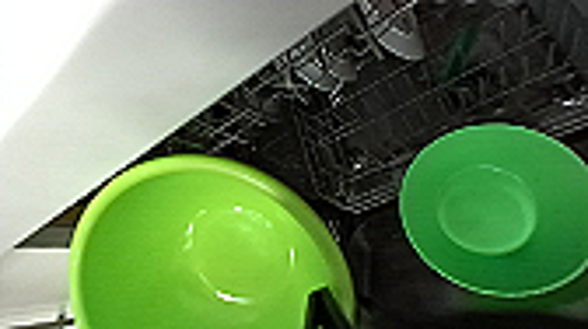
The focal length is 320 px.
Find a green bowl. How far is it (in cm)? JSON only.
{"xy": [204, 250], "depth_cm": 18.4}
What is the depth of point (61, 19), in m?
0.11
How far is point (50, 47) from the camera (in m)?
0.11
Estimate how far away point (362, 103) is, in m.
0.67
